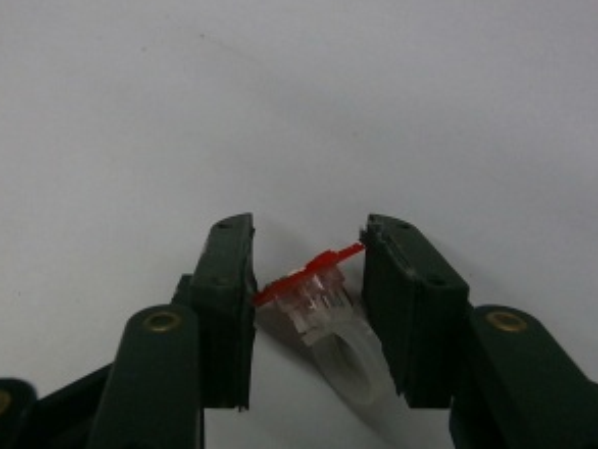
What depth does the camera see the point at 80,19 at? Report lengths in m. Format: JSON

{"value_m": 0.141}

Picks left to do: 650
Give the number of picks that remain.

650 picks

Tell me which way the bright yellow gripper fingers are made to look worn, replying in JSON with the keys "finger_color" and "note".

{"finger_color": "dark green", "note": "The gripper fingers are not bright yellow; they are dark green, with some rough, worn edges."}

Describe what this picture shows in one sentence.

A two-fingered gripper has a small plastic object between its jaws, above a plain pale surface.

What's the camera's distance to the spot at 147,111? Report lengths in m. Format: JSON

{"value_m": 0.130}

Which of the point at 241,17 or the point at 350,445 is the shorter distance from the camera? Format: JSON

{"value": "point at 350,445"}

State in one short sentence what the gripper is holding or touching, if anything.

The gripper is holding a small clear plastic piece with a red top and a translucent whitish ring.

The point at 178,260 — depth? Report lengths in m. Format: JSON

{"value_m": 0.116}

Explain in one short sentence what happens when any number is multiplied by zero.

Any number multiplied by zero equals zero.

